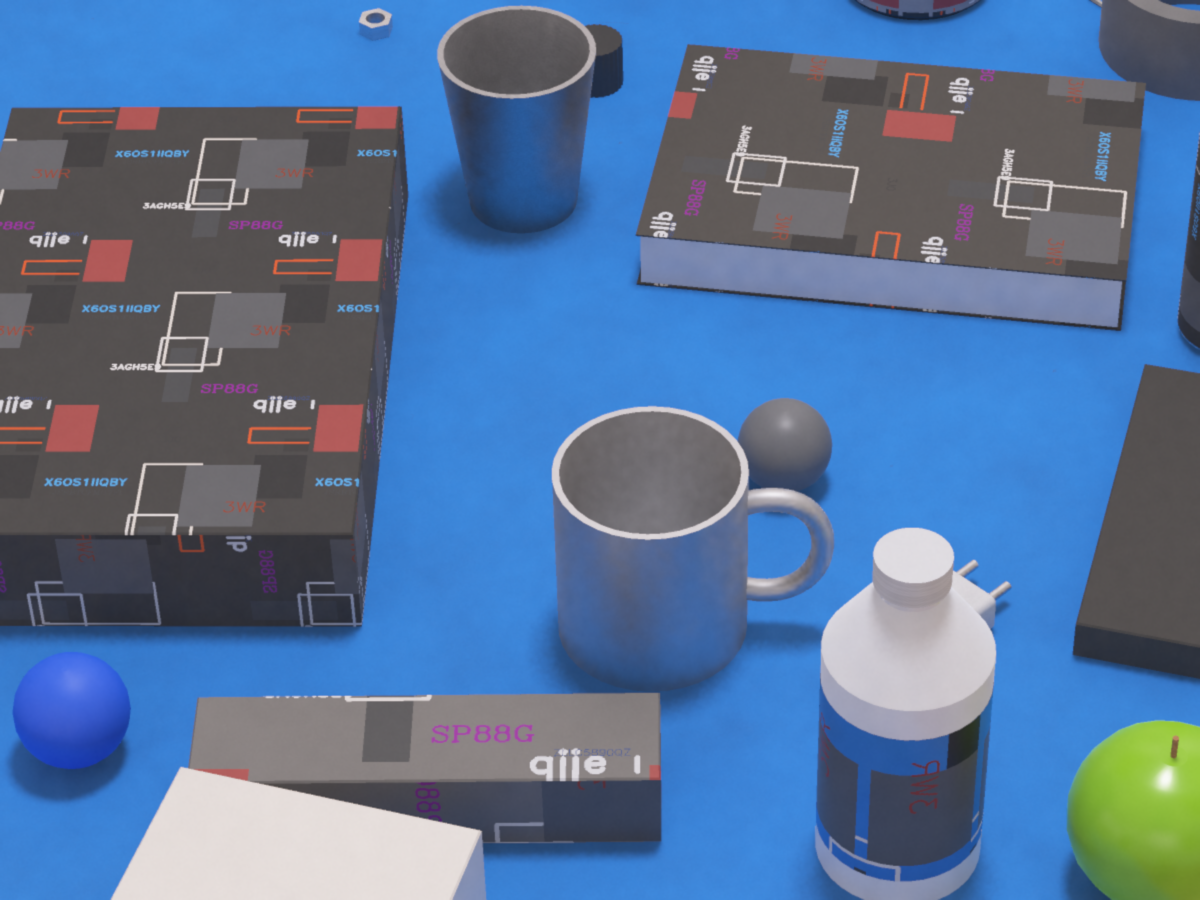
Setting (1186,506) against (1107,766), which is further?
(1186,506)

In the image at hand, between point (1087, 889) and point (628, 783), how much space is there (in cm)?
18.9

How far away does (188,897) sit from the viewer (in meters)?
1.291

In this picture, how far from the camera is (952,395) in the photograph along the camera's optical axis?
1578mm

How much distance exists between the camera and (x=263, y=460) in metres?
1.470

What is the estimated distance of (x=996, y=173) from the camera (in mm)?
1652

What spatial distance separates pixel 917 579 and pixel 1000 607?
226mm

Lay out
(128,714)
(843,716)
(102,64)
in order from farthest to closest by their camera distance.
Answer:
(102,64) > (128,714) > (843,716)

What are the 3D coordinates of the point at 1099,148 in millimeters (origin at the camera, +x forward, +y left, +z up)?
(1665, -246, 149)

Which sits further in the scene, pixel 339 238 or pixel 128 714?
pixel 339 238

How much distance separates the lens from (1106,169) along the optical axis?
165.2cm

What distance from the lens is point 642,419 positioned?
1.441m

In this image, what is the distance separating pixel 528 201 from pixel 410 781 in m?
0.400

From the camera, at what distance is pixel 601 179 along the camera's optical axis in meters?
1.706

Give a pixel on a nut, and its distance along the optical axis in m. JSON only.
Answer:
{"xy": [375, 24], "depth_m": 1.797}

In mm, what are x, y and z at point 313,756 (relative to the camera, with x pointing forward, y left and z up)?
(1364, 116, -124)

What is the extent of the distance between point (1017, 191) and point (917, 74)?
10.7 cm

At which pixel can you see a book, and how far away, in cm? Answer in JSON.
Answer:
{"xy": [895, 186], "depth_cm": 164.6}

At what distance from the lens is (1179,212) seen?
1676 mm
